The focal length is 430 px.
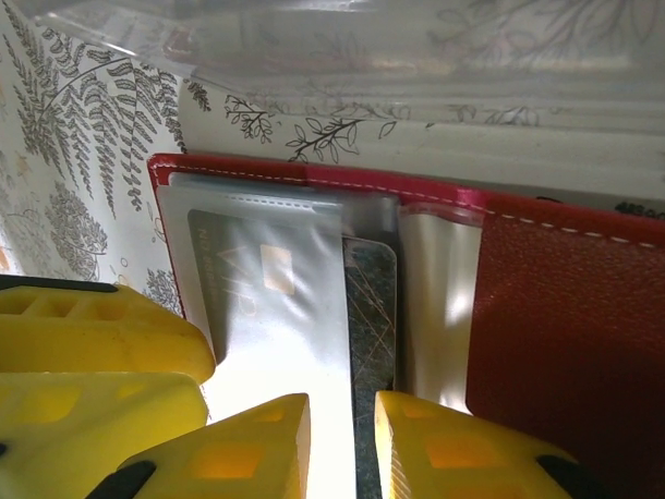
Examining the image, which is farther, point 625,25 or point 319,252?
point 319,252

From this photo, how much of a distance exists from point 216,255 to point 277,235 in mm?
25

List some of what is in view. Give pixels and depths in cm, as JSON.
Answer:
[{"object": "dark card", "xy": [371, 305], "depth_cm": 8.8}]

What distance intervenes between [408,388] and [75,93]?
6.12 inches

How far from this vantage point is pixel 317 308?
0.319ft

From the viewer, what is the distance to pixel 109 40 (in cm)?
13.0

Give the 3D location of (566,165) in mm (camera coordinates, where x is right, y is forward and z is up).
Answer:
(35, 63, 13)

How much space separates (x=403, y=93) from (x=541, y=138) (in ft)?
0.082

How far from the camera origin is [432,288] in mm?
79

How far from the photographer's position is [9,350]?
0.108m

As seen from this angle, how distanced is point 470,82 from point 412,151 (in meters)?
0.016

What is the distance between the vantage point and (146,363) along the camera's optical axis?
0.117m

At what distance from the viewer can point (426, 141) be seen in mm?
76

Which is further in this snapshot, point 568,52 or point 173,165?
point 173,165

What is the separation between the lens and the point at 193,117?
0.383 ft

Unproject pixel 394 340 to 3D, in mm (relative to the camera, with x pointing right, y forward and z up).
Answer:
(13, 88, -19)

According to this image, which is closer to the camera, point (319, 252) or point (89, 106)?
point (319, 252)

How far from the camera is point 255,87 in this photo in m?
0.098
